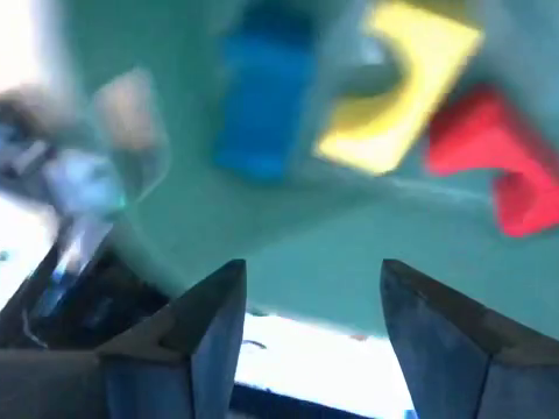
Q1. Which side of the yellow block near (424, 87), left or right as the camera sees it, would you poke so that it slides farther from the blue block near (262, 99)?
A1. left

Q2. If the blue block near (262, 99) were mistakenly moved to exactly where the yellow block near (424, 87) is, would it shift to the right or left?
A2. right

